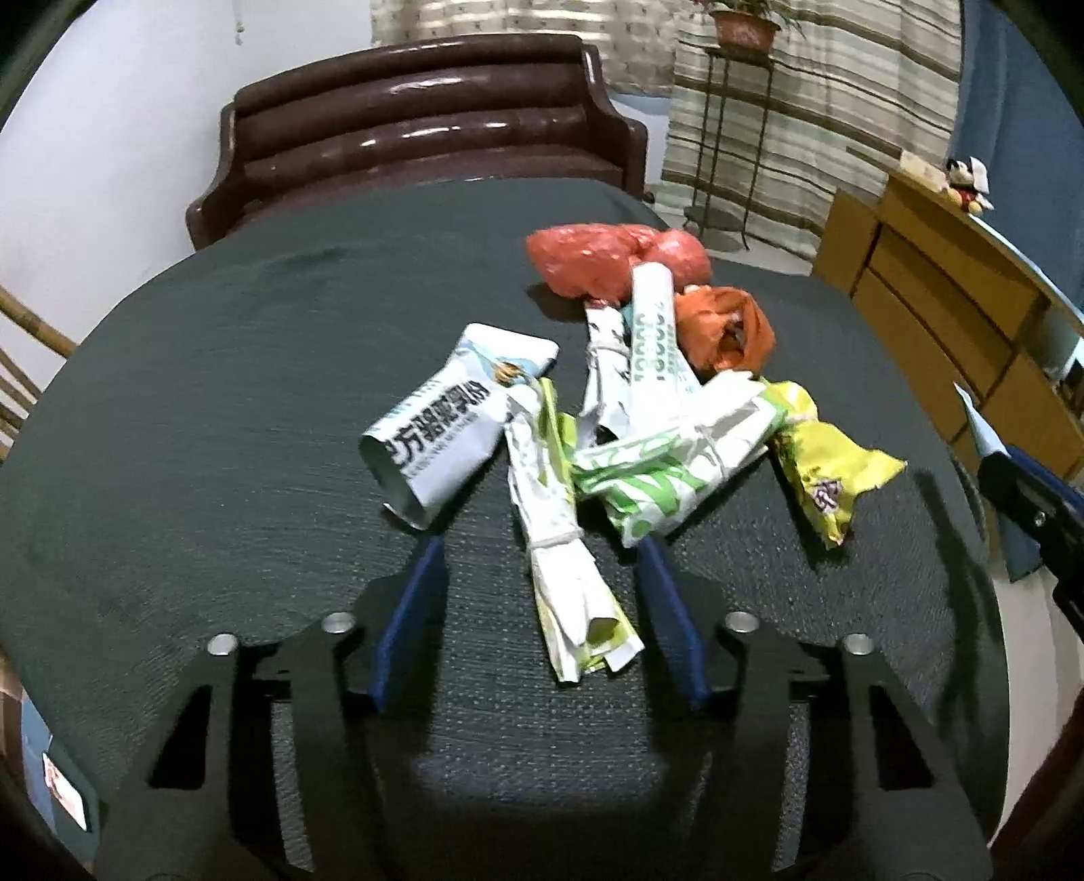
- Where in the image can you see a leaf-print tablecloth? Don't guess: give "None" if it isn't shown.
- None
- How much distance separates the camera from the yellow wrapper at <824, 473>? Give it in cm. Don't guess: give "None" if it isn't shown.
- around 11.6 cm
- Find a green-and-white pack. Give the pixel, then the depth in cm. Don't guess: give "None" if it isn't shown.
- <671, 460>, 12.4 cm
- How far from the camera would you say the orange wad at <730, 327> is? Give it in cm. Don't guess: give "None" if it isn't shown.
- around 15.7 cm
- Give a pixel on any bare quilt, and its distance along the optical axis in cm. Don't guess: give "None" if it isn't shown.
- None
